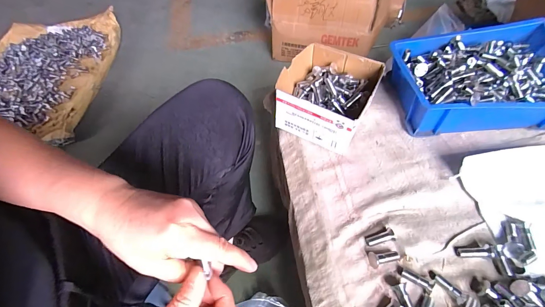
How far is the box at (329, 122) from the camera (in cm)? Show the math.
Opposite edges: (342, 50), (304, 139)
Actual size: about 16.3 cm
Size in pixels = sqrt((342 - 304)^2 + (139 - 50)^2) = 97 px
Focal length: about 280 px
Distance from the camera = focal length * actual size / size in pixels = 280 * 16.3 / 97 = 47.1 cm
